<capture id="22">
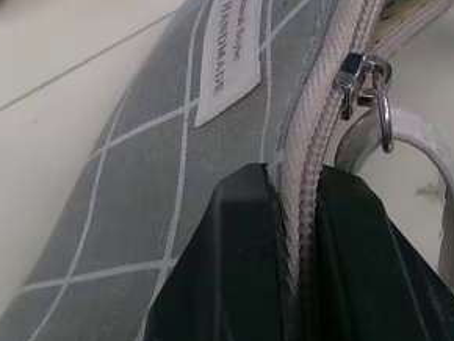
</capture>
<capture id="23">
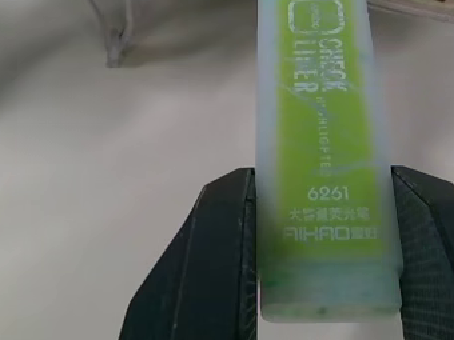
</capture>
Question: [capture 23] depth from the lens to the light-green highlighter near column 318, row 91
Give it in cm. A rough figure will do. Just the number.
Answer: 10

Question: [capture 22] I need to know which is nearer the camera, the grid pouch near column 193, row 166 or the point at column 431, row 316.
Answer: point at column 431, row 316

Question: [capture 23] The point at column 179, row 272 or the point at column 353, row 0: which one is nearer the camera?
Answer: point at column 179, row 272

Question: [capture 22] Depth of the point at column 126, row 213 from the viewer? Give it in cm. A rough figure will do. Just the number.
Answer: 14

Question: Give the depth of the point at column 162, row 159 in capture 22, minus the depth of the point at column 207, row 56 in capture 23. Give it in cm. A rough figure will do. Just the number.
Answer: -8

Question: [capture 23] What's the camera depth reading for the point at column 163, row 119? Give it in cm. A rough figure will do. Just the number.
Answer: 20

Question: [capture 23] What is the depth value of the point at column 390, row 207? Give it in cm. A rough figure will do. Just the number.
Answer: 9

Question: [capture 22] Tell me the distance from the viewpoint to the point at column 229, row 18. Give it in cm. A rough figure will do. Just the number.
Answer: 14

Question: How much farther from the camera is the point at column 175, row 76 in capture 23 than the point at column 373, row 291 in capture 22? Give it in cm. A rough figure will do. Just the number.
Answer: 14

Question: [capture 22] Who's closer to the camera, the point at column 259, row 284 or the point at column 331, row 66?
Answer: point at column 259, row 284

